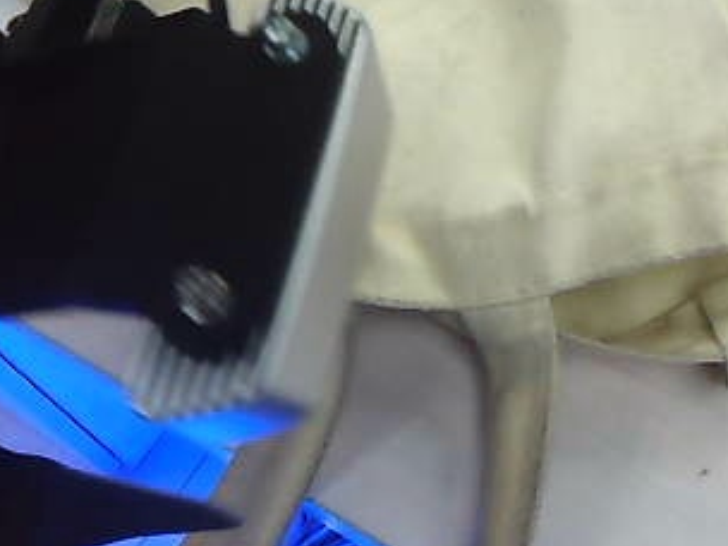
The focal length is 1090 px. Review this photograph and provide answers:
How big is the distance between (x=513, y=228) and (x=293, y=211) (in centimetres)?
14.6

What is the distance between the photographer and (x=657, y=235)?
0.285 m

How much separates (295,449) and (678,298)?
0.121 meters

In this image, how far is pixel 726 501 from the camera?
313 millimetres

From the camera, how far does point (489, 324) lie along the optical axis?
0.315 meters

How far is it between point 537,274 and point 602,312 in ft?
0.093

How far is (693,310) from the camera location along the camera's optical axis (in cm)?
30.8

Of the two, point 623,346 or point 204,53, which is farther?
point 623,346

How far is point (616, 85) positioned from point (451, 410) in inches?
4.51

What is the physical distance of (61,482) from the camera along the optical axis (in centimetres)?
22.9

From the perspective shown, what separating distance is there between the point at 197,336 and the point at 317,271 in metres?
0.020

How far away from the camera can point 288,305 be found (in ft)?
0.534

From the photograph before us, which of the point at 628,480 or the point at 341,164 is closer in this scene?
the point at 341,164

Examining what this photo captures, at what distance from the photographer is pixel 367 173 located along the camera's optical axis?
0.184 meters

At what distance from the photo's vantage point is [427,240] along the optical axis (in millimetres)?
318

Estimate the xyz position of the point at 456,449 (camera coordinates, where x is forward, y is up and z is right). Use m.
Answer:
(0.336, -0.054, 0.028)

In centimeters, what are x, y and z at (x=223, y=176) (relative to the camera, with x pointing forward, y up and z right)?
(17.1, 1.5, -2.1)

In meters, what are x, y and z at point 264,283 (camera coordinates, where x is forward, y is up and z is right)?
(0.164, -0.001, -0.014)

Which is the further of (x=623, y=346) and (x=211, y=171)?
(x=623, y=346)

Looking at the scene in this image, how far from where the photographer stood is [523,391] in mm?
329

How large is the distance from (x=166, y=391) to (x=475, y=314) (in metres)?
0.163
